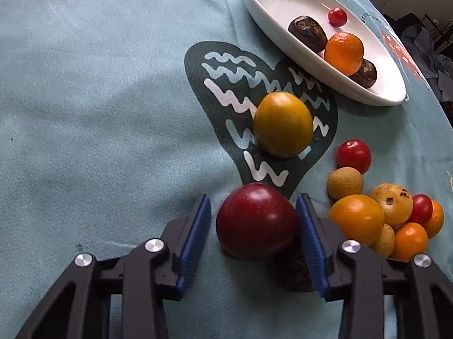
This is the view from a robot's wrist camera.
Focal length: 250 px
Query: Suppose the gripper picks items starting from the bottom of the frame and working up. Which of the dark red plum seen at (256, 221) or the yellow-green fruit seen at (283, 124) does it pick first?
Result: the dark red plum
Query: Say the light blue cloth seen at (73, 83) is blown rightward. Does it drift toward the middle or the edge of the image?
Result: the middle
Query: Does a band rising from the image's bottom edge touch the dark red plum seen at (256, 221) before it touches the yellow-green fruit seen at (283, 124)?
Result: yes
